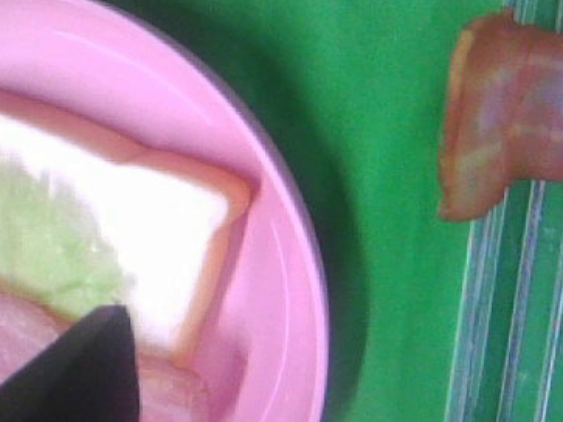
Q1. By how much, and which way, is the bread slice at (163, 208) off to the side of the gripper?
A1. Left 5.1 centimetres

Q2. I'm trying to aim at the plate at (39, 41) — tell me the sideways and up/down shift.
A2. Left 9.5 centimetres, up 1.4 centimetres

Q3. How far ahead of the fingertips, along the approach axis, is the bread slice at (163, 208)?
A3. About 11.4 centimetres

